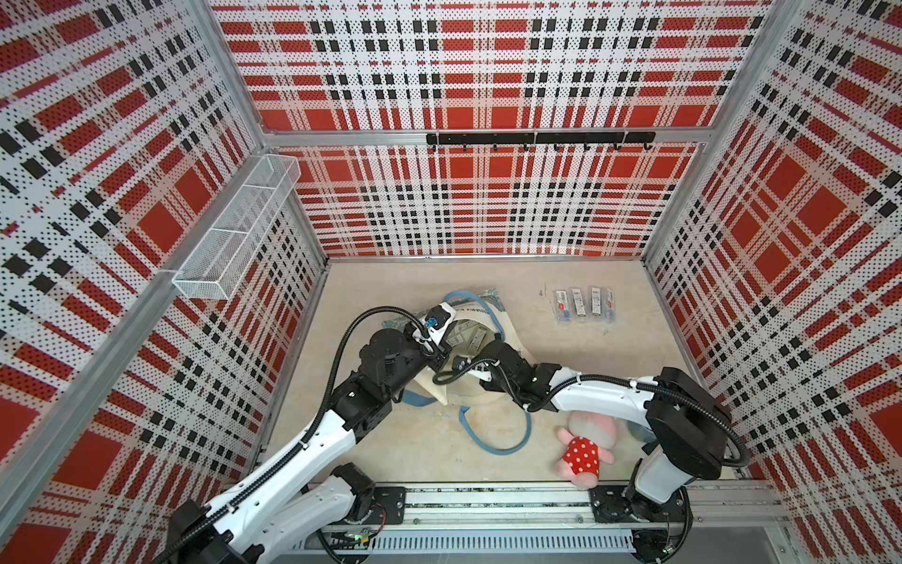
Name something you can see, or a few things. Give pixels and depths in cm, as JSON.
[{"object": "pink plush toy red dress", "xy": [582, 461], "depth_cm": 74.9}, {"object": "white wire mesh basket", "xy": [214, 270], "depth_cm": 69.4}]
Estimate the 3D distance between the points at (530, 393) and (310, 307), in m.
0.853
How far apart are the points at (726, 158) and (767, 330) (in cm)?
45.2
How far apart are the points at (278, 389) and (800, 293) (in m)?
1.277
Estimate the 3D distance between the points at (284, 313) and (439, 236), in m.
0.556
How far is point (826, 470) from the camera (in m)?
0.657
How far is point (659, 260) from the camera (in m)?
1.215
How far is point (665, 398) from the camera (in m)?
0.497
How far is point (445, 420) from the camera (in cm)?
87.7
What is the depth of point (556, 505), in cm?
76.1
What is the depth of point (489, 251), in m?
1.276
